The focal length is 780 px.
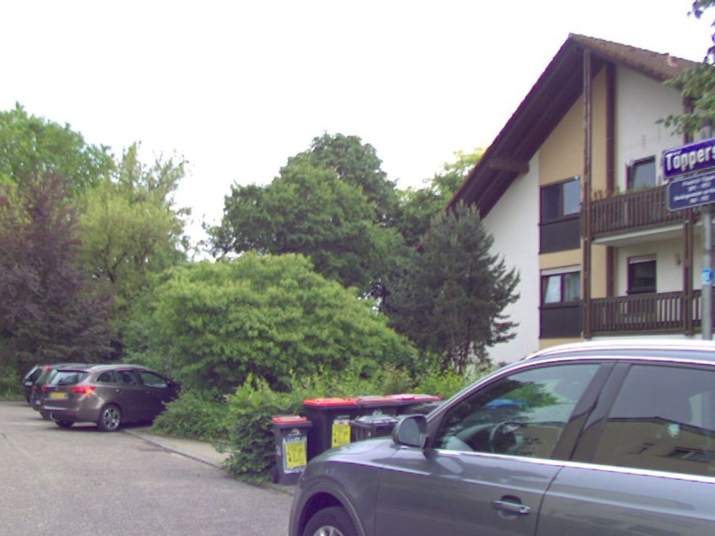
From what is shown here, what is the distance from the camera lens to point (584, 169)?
26469mm

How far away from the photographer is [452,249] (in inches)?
862

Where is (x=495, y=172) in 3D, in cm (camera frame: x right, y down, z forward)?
(458, -312, 2843)

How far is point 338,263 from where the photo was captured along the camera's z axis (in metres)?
35.6

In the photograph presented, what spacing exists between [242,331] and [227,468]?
6.89 metres

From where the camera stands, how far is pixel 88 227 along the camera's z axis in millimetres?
32684

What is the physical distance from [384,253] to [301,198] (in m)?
4.77

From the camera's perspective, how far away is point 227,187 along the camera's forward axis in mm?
36052

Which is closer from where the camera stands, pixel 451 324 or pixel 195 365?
pixel 195 365

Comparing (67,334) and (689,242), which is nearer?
(689,242)

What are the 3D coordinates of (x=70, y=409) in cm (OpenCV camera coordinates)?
(-637, 301, 1648)

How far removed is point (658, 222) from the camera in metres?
22.4

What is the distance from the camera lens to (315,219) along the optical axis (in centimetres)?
3573

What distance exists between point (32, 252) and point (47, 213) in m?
1.66

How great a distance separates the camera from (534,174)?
1111 inches

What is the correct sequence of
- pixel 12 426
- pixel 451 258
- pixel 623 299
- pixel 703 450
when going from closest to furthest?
pixel 703 450 → pixel 12 426 → pixel 451 258 → pixel 623 299

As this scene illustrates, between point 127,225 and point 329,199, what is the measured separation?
913 centimetres

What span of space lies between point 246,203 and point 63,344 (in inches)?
427

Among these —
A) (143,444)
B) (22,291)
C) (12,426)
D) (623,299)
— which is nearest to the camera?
(143,444)

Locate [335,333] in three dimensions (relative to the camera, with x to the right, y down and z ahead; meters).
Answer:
(-0.53, 1.42, 17.69)

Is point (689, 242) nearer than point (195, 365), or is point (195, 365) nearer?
point (195, 365)

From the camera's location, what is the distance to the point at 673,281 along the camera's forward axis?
77.4 feet

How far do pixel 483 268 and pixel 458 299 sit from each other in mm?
1221
